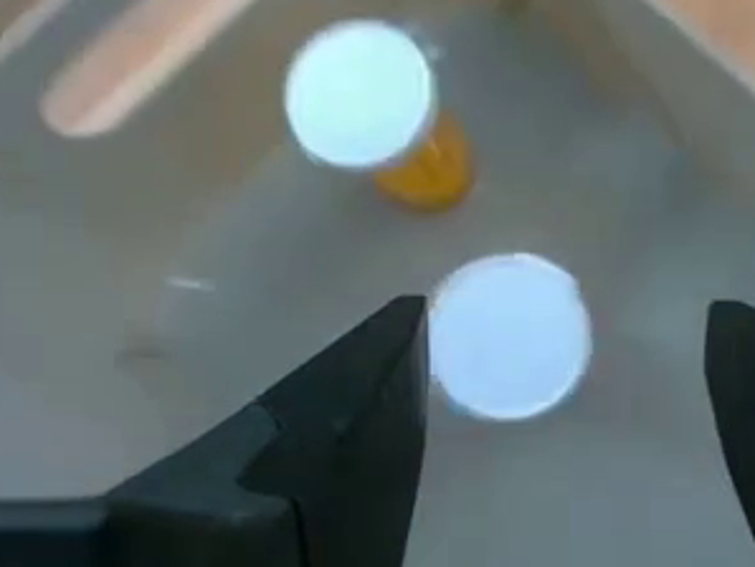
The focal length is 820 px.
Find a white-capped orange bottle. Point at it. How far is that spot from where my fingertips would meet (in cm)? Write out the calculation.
Where the fingertips would meet: at (572, 333), depth ~ 11.0 cm
White-capped orange bottle: at (513, 335), depth ~ 13.7 cm
Forward = object depth - fingertip depth = 13.7 - 11.0 = 2.7 cm
Right of the fingertips ~ -0.7 cm
Down from the fingertips ~ 0.5 cm
Distance = sqrt(forward**2 + right**2 + down**2) = sqrt(2.7**2 + (-0.7)**2 + 0.5**2) = 2.8 cm
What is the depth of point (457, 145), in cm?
18.8
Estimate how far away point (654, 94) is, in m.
0.195
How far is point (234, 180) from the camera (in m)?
0.208
